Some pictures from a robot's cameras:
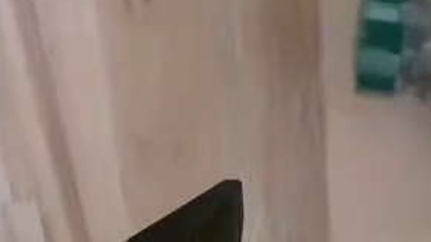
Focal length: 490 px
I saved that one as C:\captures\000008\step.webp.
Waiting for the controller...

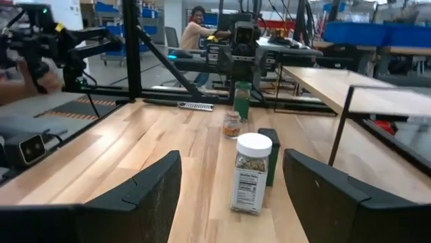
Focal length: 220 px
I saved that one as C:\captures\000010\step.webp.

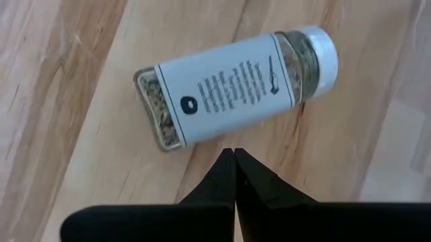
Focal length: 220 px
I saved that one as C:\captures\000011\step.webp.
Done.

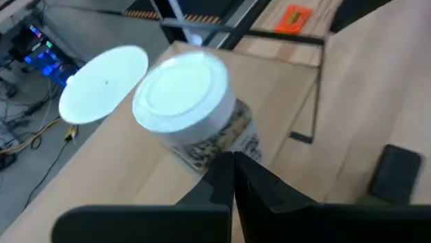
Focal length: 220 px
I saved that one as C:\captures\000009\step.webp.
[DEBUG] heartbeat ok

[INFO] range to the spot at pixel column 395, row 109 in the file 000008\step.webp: 6.7 in.
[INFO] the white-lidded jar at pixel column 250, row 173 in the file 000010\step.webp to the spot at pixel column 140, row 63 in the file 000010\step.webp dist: 24.0 in.
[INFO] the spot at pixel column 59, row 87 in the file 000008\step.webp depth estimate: 8.6 in.
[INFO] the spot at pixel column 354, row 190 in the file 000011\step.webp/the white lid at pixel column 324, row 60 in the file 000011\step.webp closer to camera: The white lid at pixel column 324, row 60 in the file 000011\step.webp.
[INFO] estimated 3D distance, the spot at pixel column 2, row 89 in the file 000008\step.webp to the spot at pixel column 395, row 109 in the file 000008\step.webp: 6.4 in.
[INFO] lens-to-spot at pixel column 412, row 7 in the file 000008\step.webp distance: 4.9 in.
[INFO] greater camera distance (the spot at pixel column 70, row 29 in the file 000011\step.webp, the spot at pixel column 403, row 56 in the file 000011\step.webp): The spot at pixel column 403, row 56 in the file 000011\step.webp.
